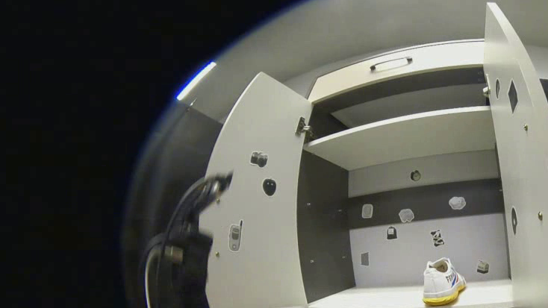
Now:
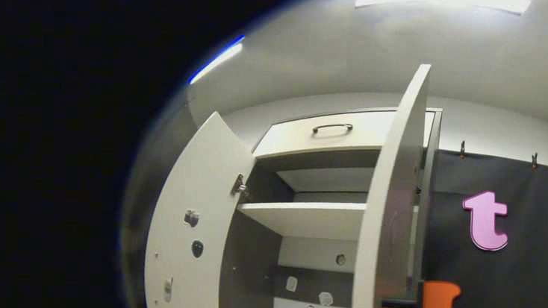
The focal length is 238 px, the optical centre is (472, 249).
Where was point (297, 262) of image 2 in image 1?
[369, 189]
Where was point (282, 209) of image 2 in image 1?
[354, 133]
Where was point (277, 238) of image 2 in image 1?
[343, 173]
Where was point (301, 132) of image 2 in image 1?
[356, 72]
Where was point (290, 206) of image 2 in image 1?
[363, 128]
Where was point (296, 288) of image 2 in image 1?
[372, 214]
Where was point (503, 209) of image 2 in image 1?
out of view
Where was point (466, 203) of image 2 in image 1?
hidden
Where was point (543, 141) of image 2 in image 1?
out of view
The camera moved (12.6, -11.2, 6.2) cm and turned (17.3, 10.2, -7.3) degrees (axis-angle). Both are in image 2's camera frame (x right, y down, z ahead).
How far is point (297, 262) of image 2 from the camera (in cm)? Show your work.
Same point in image 1: (369, 189)
Lens distortion: too large to triangulate
Depth by eye: about 63.1 cm
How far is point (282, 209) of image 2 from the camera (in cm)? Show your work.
Same point in image 1: (354, 133)
Lens distortion: too large to triangulate
Depth by eye: about 43.1 cm
